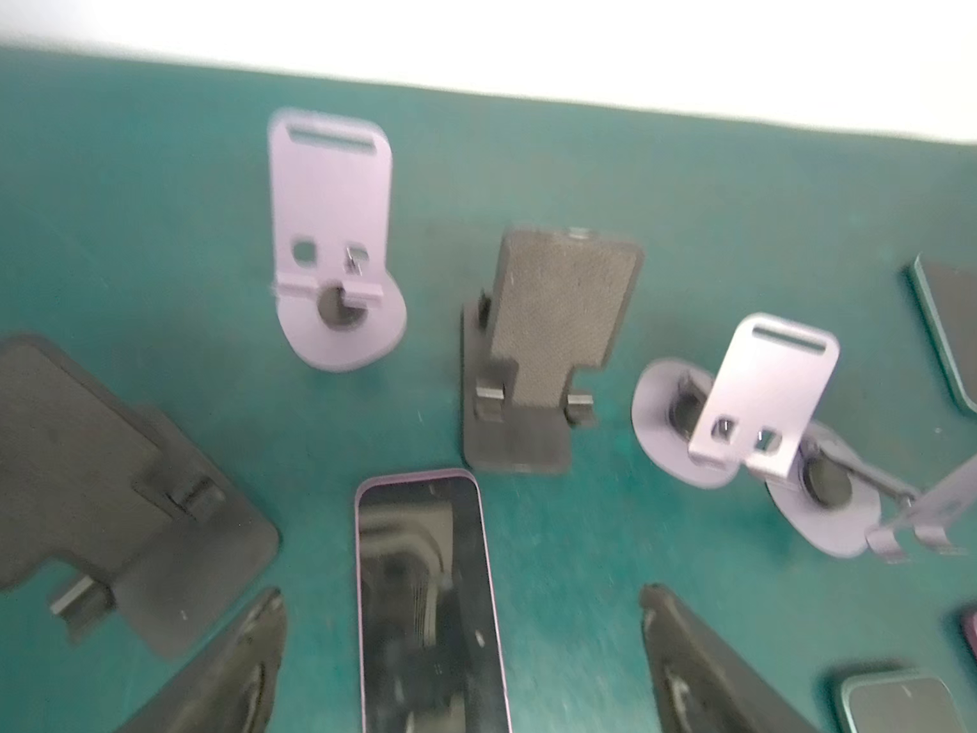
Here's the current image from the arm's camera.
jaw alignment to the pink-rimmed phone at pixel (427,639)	left: 1.6 cm; down: 13.2 cm
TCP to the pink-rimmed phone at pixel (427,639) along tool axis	8.2 cm
